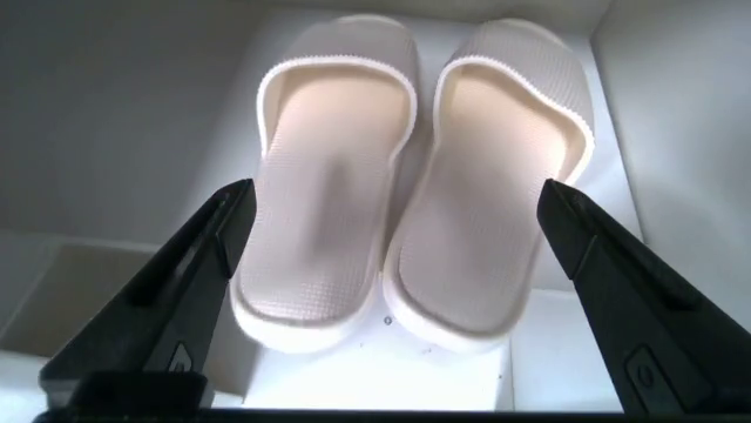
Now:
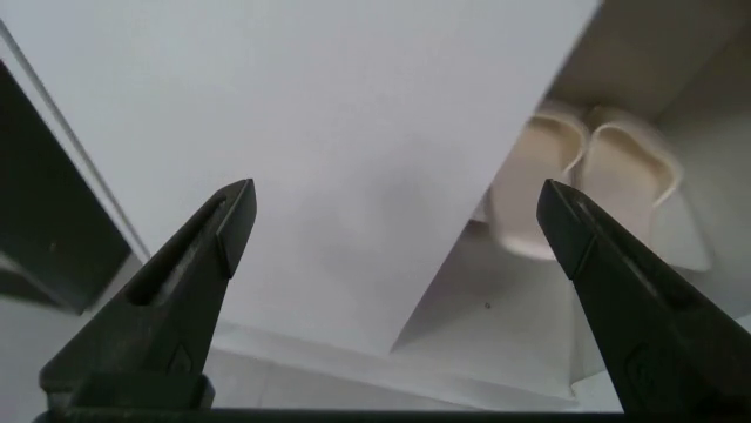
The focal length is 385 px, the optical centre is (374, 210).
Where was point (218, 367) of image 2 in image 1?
hidden
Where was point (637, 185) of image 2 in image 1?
[525, 165]
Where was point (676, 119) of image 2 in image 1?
[621, 26]
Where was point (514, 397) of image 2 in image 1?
out of view
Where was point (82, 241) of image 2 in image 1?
out of view
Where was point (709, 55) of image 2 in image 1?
out of view
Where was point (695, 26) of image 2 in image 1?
out of view
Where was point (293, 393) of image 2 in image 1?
out of view
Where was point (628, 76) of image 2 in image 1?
out of view
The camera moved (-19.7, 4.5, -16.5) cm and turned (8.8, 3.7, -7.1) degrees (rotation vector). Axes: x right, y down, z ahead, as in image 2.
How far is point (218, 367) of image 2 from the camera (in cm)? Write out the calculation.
Same point in image 1: hidden, so can't triangulate
Depth by eye: about 62.7 cm
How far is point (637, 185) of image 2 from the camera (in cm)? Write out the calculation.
Same point in image 1: (525, 165)
Lens distortion: small
With the camera's turn undone = (525, 165) rotated by (-8.8, -3.7, 7.1) degrees = (497, 242)
Parallax in x = 497 - 637 = -140 px
Pixels from centre = 497 - 374 = 123 px
Depth = (focal length * move right - pixels from centre * move ahead) / parallax = (385 * (-19.7) - 123 * (-16.5)) / (-140) = (-7584.5 - (-2029.5)) / (-140) = -5555 / (-140) = 39.7 cm
